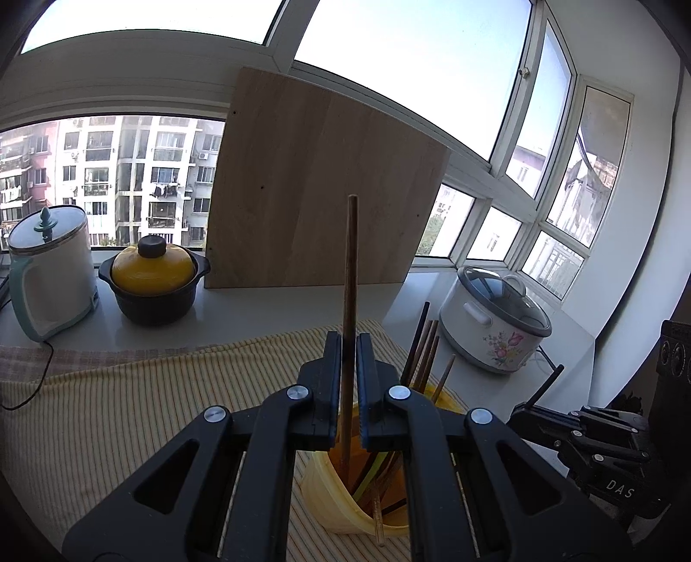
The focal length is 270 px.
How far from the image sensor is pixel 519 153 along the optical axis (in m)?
0.941

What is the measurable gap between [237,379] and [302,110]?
1.442ft

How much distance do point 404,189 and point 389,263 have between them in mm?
202

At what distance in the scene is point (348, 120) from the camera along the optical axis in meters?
0.447

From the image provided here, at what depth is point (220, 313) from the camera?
42.5cm

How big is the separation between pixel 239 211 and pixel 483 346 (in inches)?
20.96

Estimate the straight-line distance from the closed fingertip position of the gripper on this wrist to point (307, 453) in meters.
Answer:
0.226

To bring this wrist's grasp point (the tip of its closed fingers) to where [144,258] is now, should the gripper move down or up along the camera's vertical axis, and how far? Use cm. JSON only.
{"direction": "up", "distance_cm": 5.6}

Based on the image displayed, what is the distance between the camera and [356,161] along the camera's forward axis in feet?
1.651

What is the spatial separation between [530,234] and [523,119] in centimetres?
81.6

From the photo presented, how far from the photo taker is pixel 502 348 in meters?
0.452

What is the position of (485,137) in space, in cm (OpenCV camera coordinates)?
(52.8, -51.4, 81.8)

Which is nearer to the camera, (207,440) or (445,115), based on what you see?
(207,440)

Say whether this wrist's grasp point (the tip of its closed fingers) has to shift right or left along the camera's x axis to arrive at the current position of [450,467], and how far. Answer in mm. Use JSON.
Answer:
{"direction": "right", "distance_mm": 25}

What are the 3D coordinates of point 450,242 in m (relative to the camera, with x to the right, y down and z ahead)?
(0.429, -0.127, 1.034)

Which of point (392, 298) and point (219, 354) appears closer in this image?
point (219, 354)

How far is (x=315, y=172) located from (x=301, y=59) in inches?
10.16

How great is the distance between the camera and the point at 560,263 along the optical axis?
1.258 m

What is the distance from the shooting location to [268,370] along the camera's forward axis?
0.353m

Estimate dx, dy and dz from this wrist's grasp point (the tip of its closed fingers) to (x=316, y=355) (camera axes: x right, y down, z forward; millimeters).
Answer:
(-47, 97, 278)

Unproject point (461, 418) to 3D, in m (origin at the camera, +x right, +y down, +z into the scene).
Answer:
(0.036, 0.046, 0.069)

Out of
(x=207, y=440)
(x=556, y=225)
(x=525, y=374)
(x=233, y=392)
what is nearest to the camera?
(x=207, y=440)

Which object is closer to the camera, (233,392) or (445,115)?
(233,392)

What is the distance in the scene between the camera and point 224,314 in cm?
42.8

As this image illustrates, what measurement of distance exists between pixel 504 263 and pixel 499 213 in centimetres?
46.2

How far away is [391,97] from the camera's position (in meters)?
0.564

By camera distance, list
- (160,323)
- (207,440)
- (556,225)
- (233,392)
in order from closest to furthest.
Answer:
(207,440), (233,392), (160,323), (556,225)
